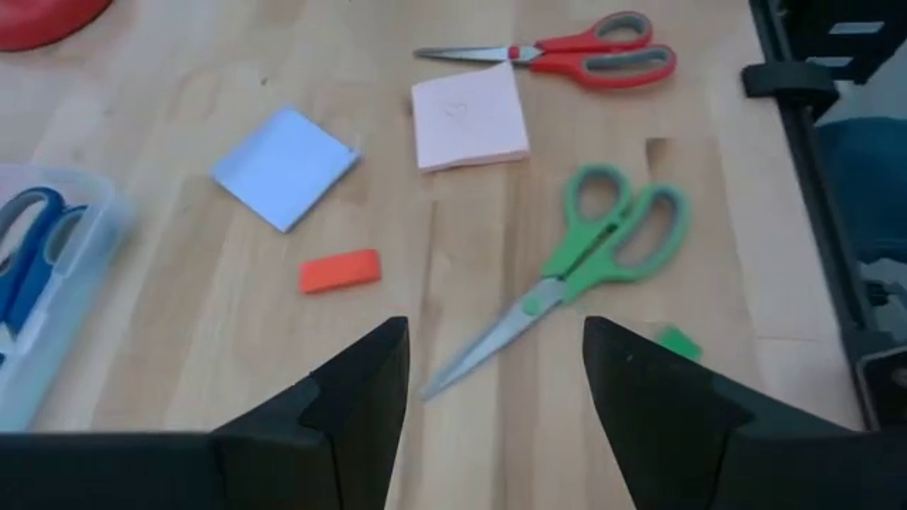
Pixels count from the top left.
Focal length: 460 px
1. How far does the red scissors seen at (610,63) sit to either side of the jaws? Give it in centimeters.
right 10.1
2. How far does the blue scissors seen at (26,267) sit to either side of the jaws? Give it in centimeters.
left 28.2
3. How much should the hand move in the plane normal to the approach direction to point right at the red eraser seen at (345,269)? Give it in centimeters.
left 8.0, then down 4.8
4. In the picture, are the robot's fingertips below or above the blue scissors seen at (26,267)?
below
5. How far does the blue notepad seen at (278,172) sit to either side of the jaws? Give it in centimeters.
left 13.7
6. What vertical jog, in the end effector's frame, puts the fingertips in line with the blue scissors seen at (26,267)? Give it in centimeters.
down 4.7
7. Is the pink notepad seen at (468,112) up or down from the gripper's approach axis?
up
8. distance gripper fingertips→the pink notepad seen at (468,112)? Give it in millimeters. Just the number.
243
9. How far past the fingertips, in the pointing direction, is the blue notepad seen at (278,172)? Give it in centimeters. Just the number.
22.7
